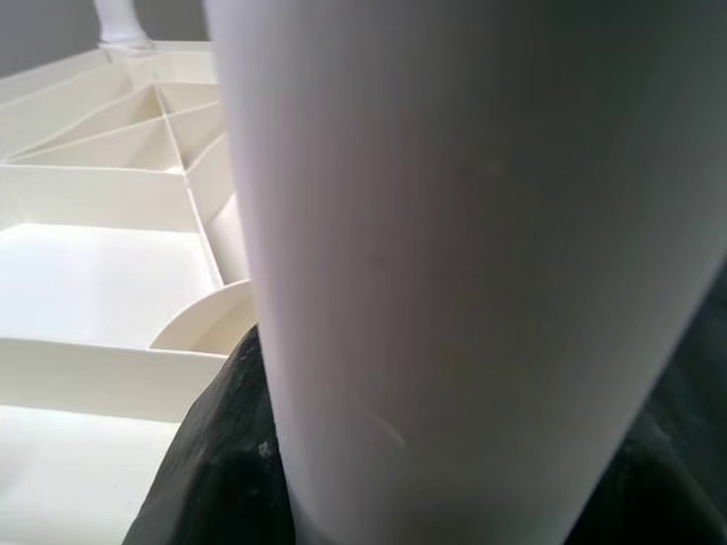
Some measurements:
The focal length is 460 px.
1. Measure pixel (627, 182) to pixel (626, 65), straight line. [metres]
roughly 0.01 m
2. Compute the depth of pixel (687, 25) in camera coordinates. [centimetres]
roughly 4 cm
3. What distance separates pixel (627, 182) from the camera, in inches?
roughly 2 in
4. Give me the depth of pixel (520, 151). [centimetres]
roughly 5 cm
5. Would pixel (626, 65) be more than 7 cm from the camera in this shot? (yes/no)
no
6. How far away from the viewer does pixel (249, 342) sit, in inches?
roughly 3 in
